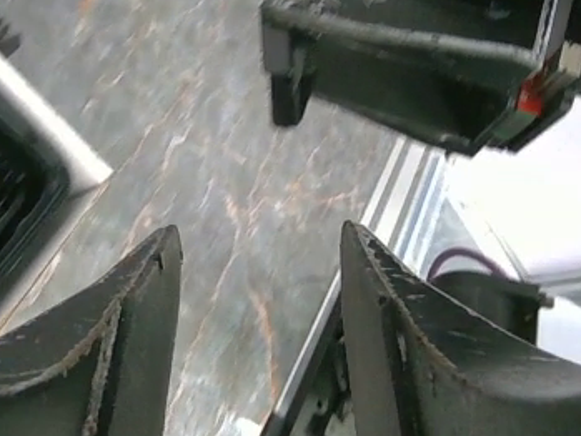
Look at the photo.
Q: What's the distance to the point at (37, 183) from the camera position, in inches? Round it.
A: Approximately 11 inches
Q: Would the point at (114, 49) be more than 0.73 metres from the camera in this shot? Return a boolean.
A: False
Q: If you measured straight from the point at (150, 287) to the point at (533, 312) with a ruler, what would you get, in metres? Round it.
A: Approximately 0.35 metres
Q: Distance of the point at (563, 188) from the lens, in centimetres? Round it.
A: Approximately 71 centimetres
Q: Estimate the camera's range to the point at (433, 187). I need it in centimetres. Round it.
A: Approximately 67 centimetres
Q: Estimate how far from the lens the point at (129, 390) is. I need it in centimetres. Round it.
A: Approximately 10 centimetres
